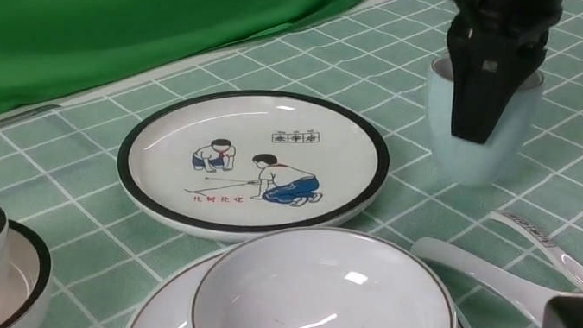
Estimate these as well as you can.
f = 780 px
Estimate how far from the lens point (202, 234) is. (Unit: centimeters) 47.9
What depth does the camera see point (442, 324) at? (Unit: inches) 14.9
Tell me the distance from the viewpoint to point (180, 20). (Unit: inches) 28.6
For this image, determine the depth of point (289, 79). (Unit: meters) 0.704
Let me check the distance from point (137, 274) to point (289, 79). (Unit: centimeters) 28.5
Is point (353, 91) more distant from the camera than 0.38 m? Yes
